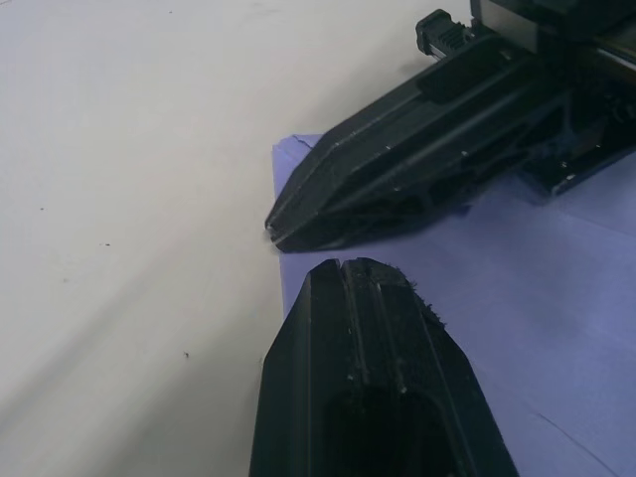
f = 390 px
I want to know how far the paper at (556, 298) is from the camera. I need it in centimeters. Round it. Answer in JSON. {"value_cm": 9}
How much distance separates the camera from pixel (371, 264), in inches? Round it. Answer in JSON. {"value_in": 3}
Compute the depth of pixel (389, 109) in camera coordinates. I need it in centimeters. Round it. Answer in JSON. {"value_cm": 9}
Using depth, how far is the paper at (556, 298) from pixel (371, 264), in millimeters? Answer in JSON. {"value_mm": 51}
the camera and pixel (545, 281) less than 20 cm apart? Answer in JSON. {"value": true}
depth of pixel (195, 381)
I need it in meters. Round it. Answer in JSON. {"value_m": 0.09}
